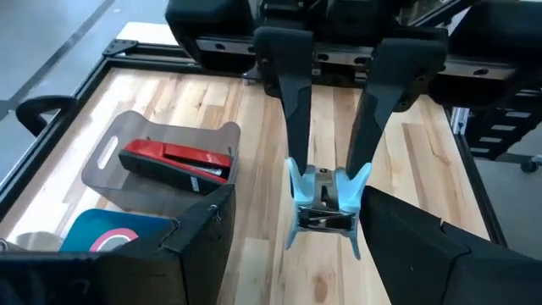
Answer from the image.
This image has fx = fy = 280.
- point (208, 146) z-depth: 49.1 centimeters
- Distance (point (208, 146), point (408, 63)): 41.0 centimeters
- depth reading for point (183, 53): 64.7 centimeters
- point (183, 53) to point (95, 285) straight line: 68.9 centimeters
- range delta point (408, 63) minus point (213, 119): -41.2 centimeters
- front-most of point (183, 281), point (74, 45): Point (183, 281)
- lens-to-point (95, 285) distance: 3.6 centimeters
